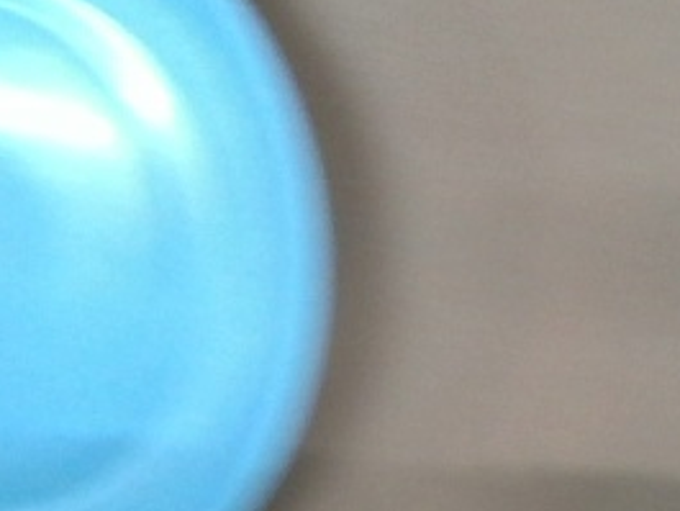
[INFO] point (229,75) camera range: 22.6 cm.
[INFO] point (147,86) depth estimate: 23.8 cm.
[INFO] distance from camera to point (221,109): 23.1 cm.
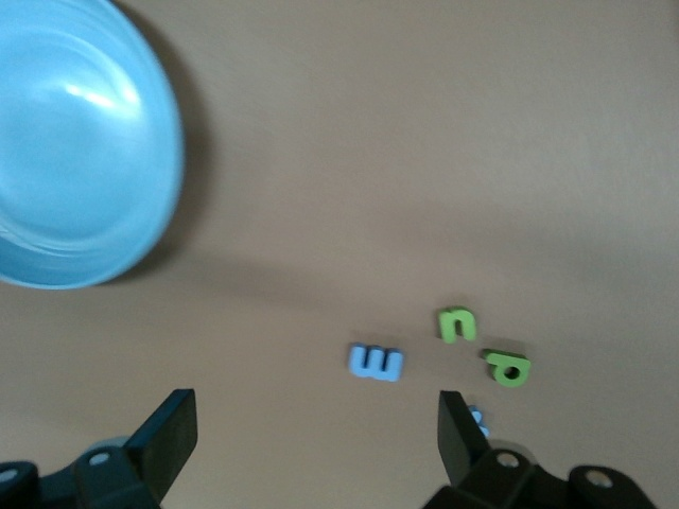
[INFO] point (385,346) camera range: 30.7 cm.
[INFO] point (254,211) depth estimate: 28.6 cm.
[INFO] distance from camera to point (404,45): 25.5 cm.
